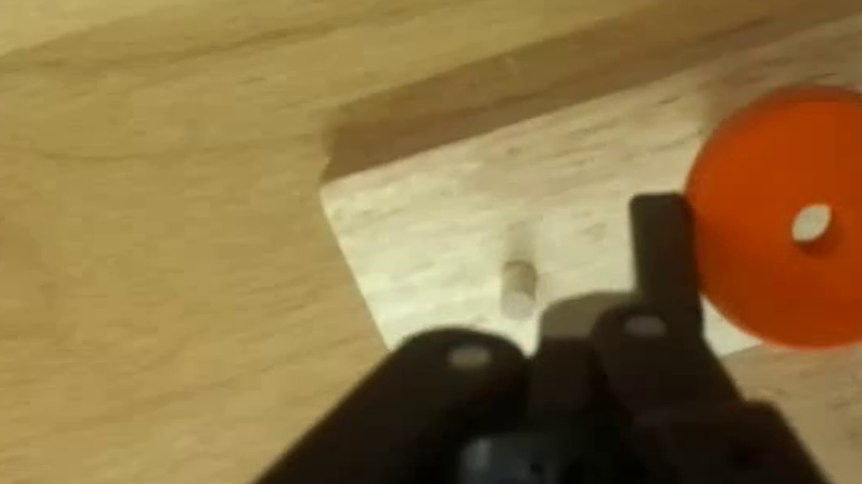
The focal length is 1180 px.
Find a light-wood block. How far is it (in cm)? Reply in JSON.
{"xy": [511, 193], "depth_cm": 19.9}
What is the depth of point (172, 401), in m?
0.226
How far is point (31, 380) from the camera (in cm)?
22.5
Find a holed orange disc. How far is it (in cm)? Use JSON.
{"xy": [819, 205], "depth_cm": 16.3}
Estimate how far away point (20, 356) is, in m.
0.222
